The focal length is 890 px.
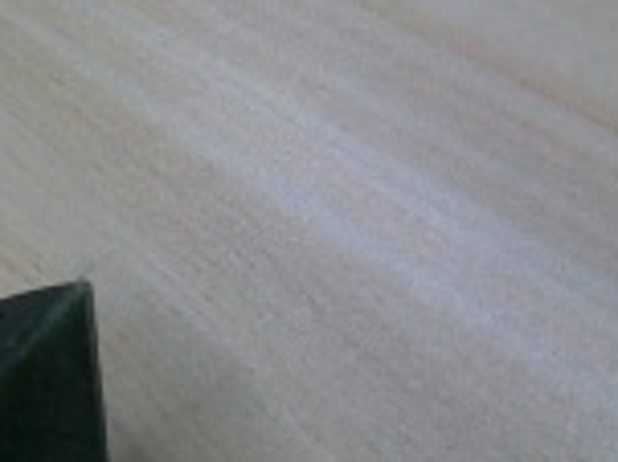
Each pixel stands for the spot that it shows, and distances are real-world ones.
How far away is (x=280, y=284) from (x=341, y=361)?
0.042 feet

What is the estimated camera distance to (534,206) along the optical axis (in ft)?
0.363

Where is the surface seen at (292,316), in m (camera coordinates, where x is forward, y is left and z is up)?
(0.108, 0.002, -0.010)

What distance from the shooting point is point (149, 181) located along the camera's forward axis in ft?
0.394

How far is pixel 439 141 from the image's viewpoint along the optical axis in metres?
0.117

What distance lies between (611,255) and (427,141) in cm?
2.9

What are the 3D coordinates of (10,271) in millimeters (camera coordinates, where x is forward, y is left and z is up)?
(116, 36, -5)

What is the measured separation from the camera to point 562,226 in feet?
0.357

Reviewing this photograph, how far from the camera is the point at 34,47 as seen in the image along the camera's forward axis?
0.134 meters

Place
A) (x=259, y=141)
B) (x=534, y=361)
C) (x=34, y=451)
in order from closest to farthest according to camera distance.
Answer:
(x=34, y=451)
(x=534, y=361)
(x=259, y=141)

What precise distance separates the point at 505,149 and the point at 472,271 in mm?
19

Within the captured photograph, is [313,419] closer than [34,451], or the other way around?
[34,451]

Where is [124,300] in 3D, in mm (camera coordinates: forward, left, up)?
(112, 22, -9)

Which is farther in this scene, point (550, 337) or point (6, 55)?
point (6, 55)

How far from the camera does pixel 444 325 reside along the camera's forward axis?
0.105 meters

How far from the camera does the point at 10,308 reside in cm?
7.9

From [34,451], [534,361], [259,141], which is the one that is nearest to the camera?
[34,451]

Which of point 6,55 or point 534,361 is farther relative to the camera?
point 6,55

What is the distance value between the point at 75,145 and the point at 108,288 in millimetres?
23

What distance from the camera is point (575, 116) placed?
0.116 meters

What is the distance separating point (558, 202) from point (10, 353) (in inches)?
2.69

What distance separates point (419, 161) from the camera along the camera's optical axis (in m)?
0.116

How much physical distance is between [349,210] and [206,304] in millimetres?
21
